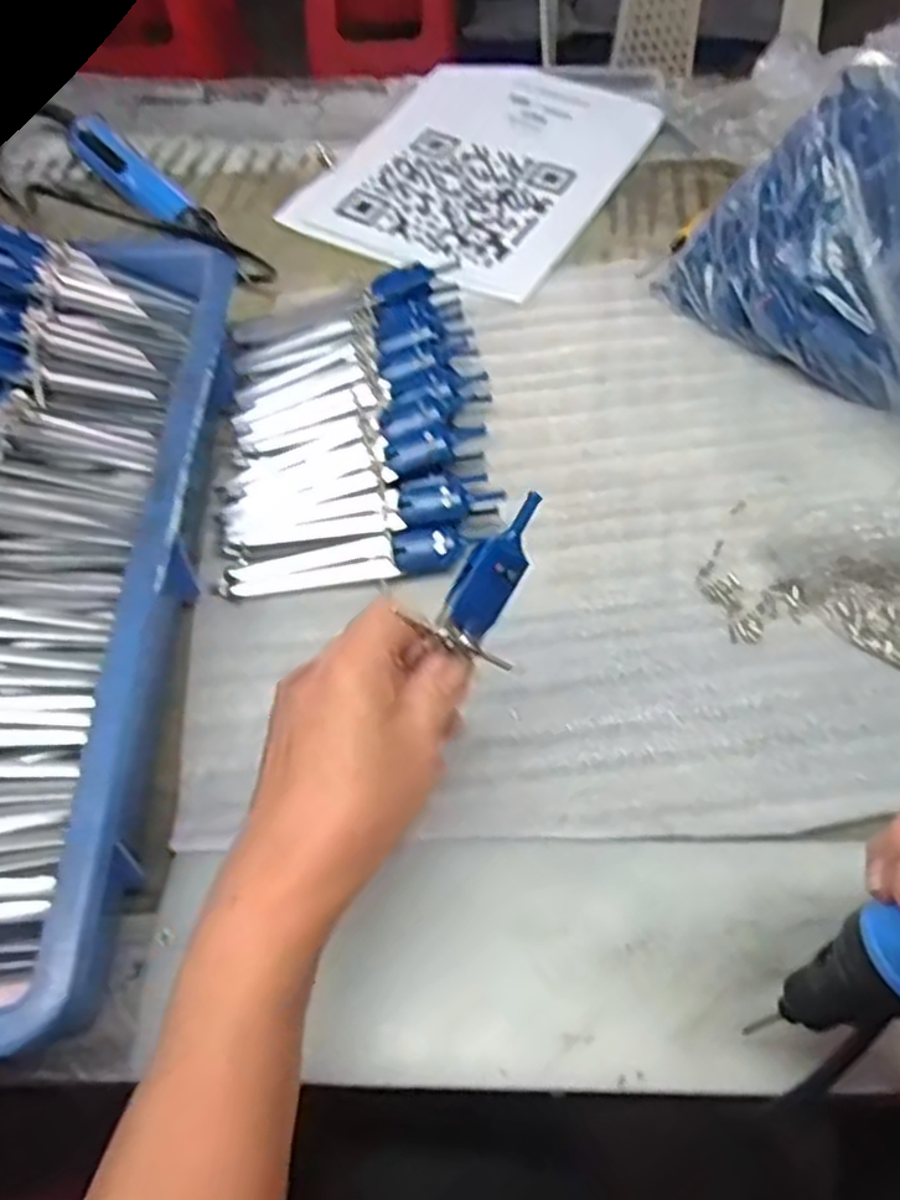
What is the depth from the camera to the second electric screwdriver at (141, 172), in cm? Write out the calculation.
Opposite edges: (79, 117), (217, 236)
True size across the view ≈ 13.8 cm
Size in the image = √((217 − 79)² + (236 − 117)²) = 182 px
Focal length ≈ 840 px
Distance = focal length × true size / size in the image = 840 × 13.8 / 182 = 63.7 cm
